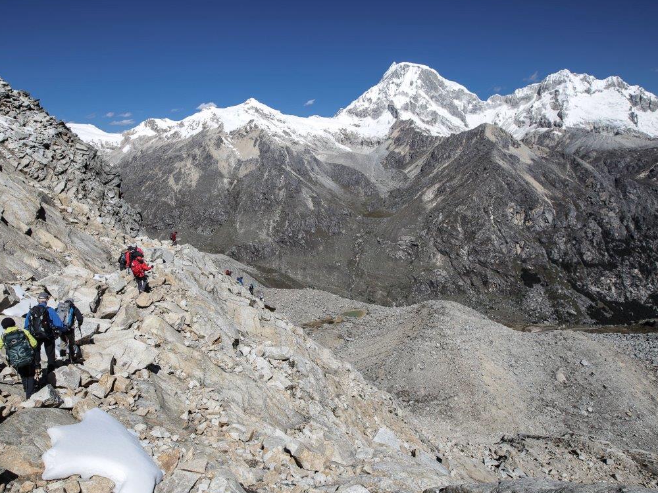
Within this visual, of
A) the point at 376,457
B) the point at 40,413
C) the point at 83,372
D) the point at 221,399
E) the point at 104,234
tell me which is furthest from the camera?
the point at 104,234

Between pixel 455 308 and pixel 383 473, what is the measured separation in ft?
144

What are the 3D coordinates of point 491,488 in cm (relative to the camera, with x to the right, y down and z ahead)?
(414, 624, 1106)

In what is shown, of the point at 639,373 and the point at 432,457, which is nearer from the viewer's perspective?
the point at 432,457

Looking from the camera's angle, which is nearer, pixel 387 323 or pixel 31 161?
pixel 31 161

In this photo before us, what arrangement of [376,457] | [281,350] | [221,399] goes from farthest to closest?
[281,350] > [376,457] > [221,399]

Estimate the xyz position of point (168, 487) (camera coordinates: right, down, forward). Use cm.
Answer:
(-356, 532, 898)

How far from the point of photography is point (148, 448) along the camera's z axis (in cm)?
1001

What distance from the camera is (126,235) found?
2657 centimetres

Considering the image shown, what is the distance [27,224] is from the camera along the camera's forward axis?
19159 mm

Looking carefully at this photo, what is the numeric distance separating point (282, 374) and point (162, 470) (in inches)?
392

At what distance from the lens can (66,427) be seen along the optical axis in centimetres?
912

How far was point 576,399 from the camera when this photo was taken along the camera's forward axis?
42561mm

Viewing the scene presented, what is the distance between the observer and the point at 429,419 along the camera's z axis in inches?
1451

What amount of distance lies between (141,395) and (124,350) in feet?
5.91

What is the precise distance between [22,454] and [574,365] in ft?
170

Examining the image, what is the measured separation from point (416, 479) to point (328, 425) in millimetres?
4072

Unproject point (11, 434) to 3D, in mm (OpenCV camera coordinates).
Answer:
(-6630, 3921, 8268)

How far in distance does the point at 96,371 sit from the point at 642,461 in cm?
3481

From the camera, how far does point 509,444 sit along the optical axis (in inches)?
1258

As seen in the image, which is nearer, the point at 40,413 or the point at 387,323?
the point at 40,413

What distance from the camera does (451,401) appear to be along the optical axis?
1525 inches

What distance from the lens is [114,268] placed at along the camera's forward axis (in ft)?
69.8
